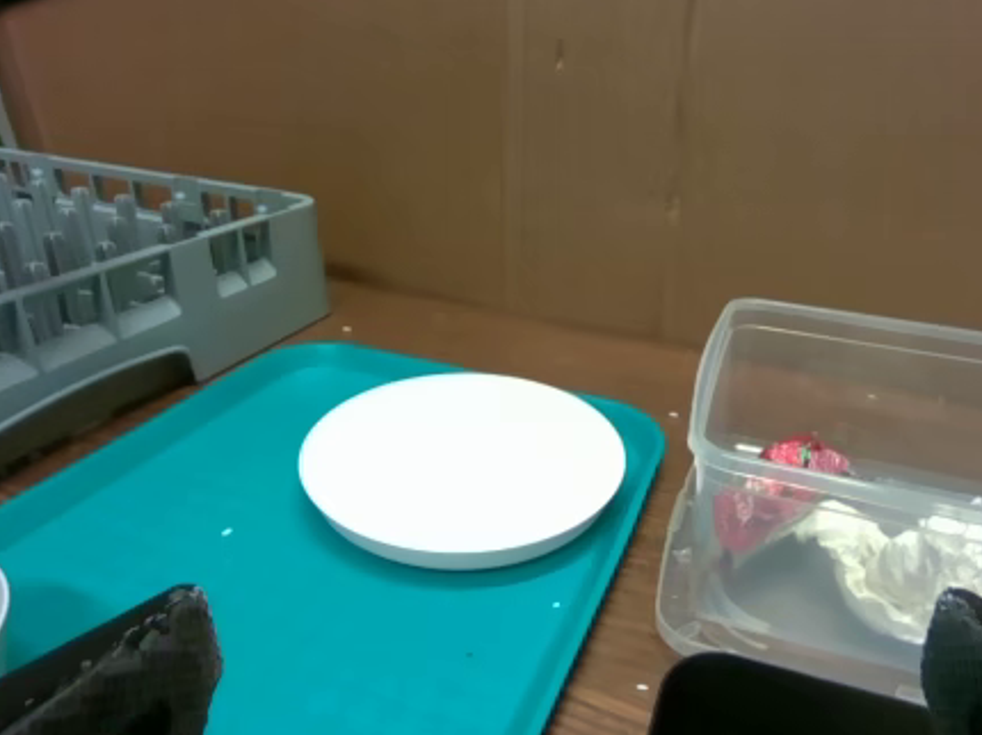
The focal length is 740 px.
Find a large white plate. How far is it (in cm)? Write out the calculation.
Location: (464, 462)
Endpoints: (300, 471), (624, 471)
Size in pixels = 624 - 300 = 324 px
Real size ≈ 18.0 cm
Depth = focal length · real size / size in pixels = 740 · 18.0 / 324 = 41.1 cm
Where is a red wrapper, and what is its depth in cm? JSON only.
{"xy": [759, 507], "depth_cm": 30.2}
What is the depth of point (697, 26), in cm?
53.9
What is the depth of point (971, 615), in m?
0.085
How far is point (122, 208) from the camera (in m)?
0.662
